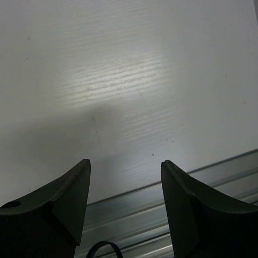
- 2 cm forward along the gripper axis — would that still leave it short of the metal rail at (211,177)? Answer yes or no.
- Yes.
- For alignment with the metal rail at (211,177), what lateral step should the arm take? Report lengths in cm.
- From here, 10.8 cm right.
